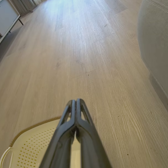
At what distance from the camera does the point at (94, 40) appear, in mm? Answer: 1064 millimeters.
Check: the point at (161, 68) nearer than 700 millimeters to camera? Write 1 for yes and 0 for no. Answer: 1
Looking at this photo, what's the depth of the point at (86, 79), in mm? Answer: 806 millimeters.
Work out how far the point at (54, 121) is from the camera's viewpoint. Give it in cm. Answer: 49.6 centimeters.
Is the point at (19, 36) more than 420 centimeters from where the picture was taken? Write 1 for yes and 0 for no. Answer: 0
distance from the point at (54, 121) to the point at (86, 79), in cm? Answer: 36.9 centimeters.
